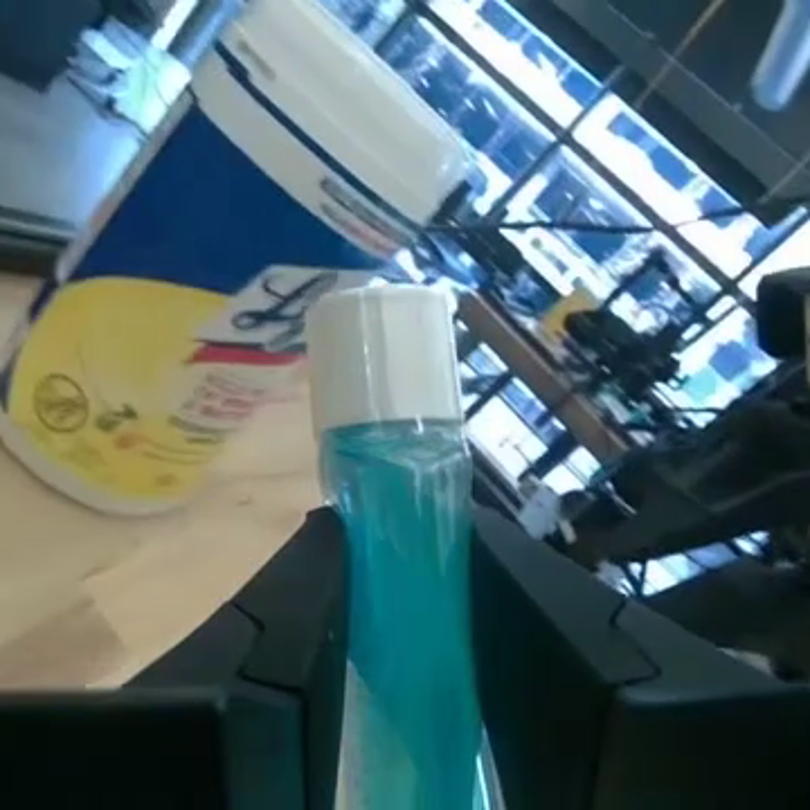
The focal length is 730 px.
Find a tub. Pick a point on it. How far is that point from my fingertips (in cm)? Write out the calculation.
Where the fingertips would meet: at (409, 539), depth ~ 11.0 cm
Tub: at (226, 293), depth ~ 26.9 cm
Forward = object depth - fingertip depth = 26.9 - 11.0 = 15.9 cm
Right of the fingertips ~ -5.3 cm
Down from the fingertips ~ -6.3 cm
Total distance = sqrt(forward**2 + right**2 + down**2) = sqrt(15.9**2 + (-5.3)**2 + (-6.3)**2) = 17.9 cm
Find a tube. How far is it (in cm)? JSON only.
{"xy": [401, 561], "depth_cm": 9.5}
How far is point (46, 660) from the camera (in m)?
0.248
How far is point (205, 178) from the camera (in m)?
0.258
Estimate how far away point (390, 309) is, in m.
0.104
